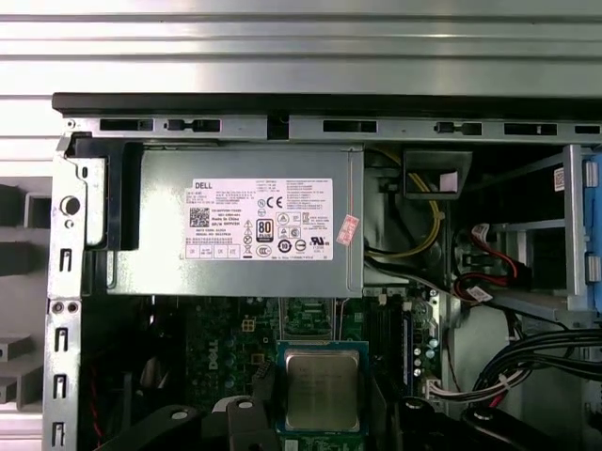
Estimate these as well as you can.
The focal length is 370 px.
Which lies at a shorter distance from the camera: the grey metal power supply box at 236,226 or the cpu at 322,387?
The cpu.

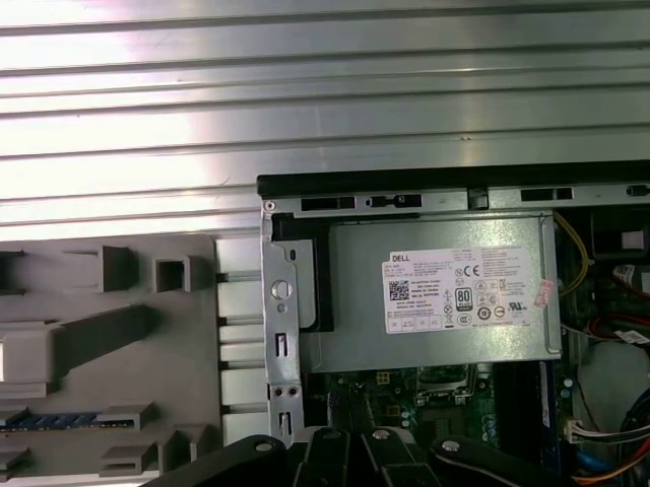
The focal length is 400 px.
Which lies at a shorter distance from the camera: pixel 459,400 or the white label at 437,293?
The white label at 437,293.

